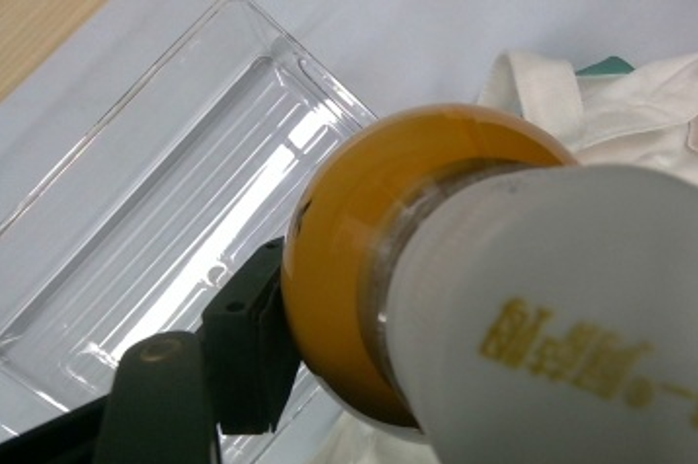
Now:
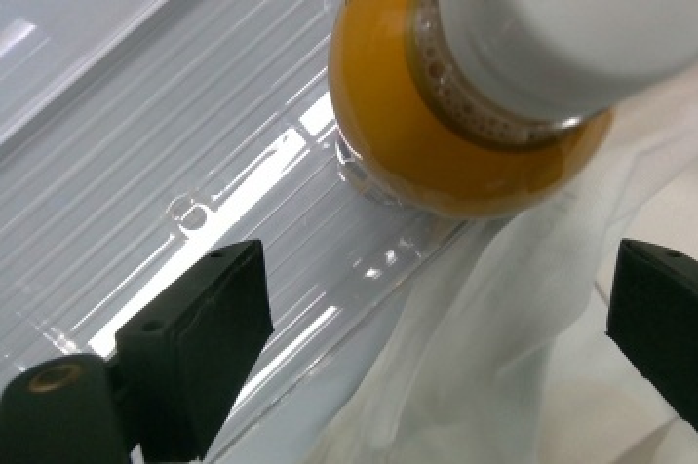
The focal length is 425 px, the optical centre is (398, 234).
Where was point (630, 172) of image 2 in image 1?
hidden
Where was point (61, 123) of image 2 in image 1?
[124, 225]
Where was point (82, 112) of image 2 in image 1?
[138, 215]
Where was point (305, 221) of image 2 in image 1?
hidden
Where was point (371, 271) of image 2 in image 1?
hidden
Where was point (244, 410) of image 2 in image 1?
hidden
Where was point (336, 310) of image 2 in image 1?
hidden
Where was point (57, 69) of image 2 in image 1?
[118, 187]
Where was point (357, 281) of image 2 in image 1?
hidden
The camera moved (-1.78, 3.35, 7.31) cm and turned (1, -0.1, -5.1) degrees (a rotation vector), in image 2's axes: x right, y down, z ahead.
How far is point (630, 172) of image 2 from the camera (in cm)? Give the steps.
Same point in image 1: hidden, so can't triangulate
Depth by eye: about 15.0 cm
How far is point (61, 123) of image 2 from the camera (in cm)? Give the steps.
Same point in image 1: (124, 225)
Lens distortion: small
Without the rotation = (124, 225) rotated by (-1, 0.1, 5.1) degrees = (127, 208)
Parallax in y = 208 - 123 = 85 px
Pixels from centre = 208 - 234 = -26 px
Depth = (focal length * move down - pixels from centre * move ahead) / parallax = (425 * 3.35 - (-26) * 7.31) / 85 = (1423.75 - (-190.06)) / 85 = 1613.81 / 85 = 19.0 cm
